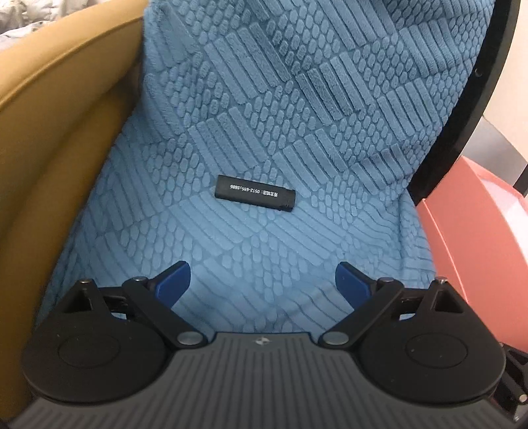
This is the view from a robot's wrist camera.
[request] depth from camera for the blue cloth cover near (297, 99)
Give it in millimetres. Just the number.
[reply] 219
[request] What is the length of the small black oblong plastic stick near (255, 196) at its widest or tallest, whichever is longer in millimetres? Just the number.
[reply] 81
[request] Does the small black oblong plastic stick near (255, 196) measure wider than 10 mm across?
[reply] yes
